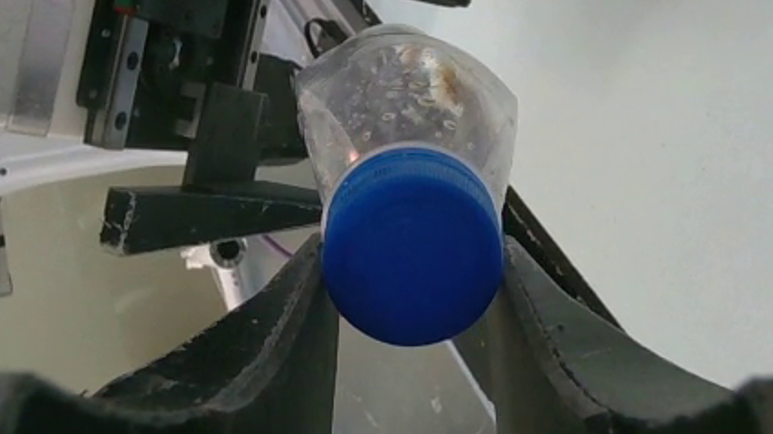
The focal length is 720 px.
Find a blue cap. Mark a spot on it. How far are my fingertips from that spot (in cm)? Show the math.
Where the fingertips would meet: pixel (416, 238), depth ≈ 14.9 cm
Blue cap: pixel (411, 261), depth ≈ 11.6 cm
Forward = object depth - fingertip depth = 11.6 - 14.9 = -3.3 cm
Right of the fingertips ≈ -0.1 cm
Down from the fingertips ≈ 0.0 cm
Straight-line distance = √(forward² + right² + down²) = √((-3.3)² + (-0.1)² + 0.0²) = 3.3 cm
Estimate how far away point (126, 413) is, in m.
0.04
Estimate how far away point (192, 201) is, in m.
0.24
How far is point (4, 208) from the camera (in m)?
0.90
